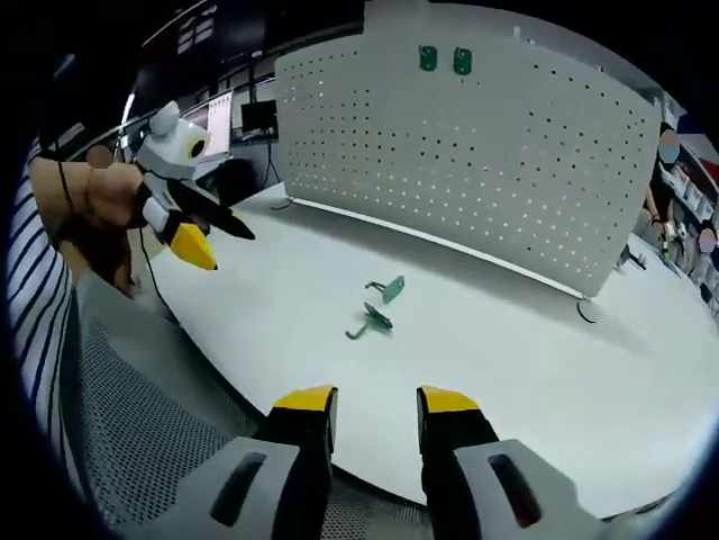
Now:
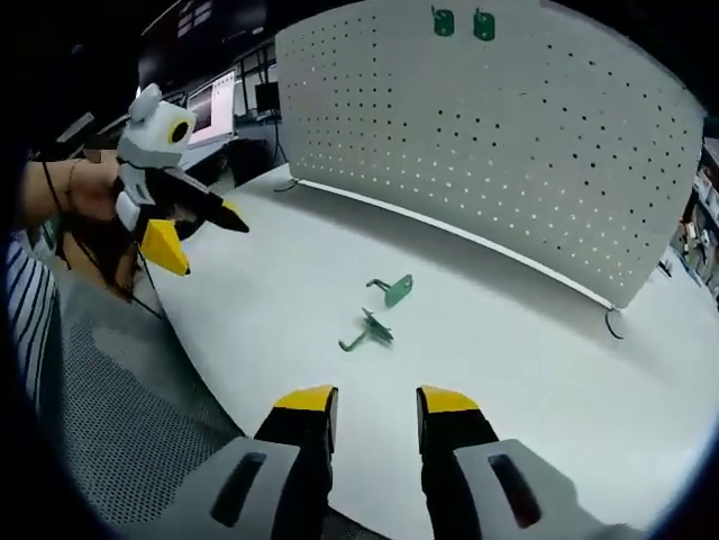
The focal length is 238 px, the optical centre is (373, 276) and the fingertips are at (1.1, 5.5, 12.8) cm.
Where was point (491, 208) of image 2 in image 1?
[468, 219]
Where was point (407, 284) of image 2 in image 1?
[399, 284]
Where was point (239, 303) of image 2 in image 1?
[249, 305]
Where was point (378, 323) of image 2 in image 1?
[379, 314]
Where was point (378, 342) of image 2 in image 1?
[379, 331]
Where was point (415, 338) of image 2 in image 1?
[410, 332]
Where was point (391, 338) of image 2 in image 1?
[390, 326]
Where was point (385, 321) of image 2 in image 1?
[385, 313]
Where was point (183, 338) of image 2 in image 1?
[195, 338]
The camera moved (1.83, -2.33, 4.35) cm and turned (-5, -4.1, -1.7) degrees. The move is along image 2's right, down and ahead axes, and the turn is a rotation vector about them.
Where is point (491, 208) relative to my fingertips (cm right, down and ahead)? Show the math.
In image 1: (468, 219)
Lens distortion: too large to triangulate
Estimated depth ≈ 29.2 cm
Right of the camera ≈ 16.4 cm
Down from the camera ≈ -9.4 cm
From the fingertips = (right, down, depth) - fingertips = (16.4, -9.4, 29.2) - (1.1, 5.5, 12.8) = (15.3, -14.9, 16.4) cm
If I closed now, would that point be between the fingertips? no
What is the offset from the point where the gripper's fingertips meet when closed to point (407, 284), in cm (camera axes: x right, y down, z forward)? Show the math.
In image 1: (399, 284)
Lens distortion: small
Without the rotation = (399, 284) rotated by (5, 4.1, 1.7) degrees = (416, 264)
Parallax in y = 264 - 284 = -20 px
Pixels from centre = 264 - 276 = -12 px
Depth = (focal length · move down - pixels from centre · move ahead) / parallax = (238 · (-2.33) - (-12) · 4.35) / (-20) = (-554.54 - (-52.2)) / (-20) = -502.34 / (-20) = 25.1 cm
Right of the camera = (x - centre x) · depth / focal length = (407 - 373) · 25.1 / 238 = 3.6 cm
Down from the camera = (y - centre y) · depth / focal length = (284 - 276) · 25.1 / 238 = 0.8 cm
From the fingertips = (right, down, depth) - fingertips = (3.6, 0.8, 25.1) - (1.1, 5.5, 12.8) = (2.5, -4.7, 12.3) cm
If I closed now, would that point be between the fingertips? no
